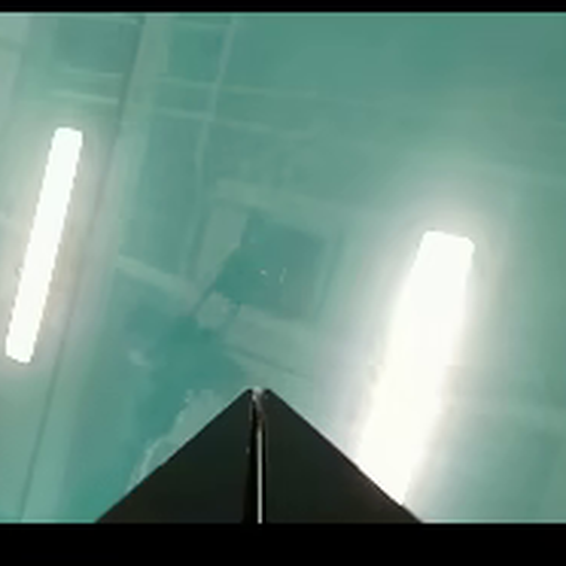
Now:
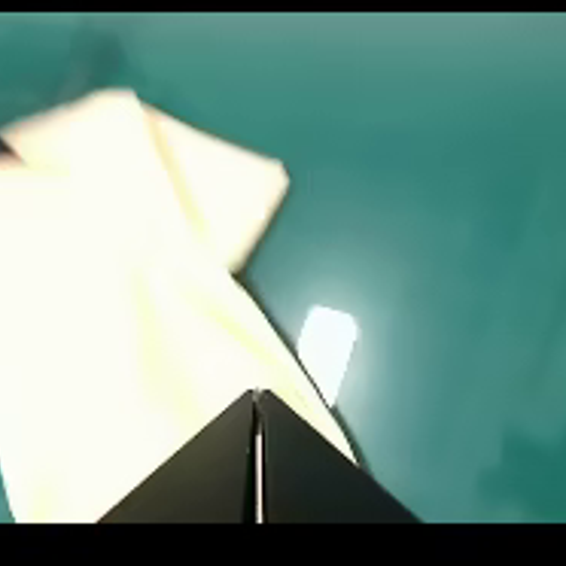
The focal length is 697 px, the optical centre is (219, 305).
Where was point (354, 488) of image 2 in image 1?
on the gripper
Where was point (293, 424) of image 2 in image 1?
on the gripper
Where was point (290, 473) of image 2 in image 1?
on the gripper
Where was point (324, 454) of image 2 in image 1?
on the gripper
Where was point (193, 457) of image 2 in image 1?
on the gripper
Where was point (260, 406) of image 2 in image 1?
on the gripper
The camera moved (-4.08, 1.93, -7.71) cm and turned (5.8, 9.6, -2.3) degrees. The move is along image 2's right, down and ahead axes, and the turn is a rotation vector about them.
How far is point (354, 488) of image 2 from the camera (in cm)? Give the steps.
Match in image 1: it moves with the camera, so can't triangulate
Depth ≈ 11.7 cm
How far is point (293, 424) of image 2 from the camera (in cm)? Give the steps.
Match in image 1: it moves with the camera, so can't triangulate
Depth ≈ 14.5 cm
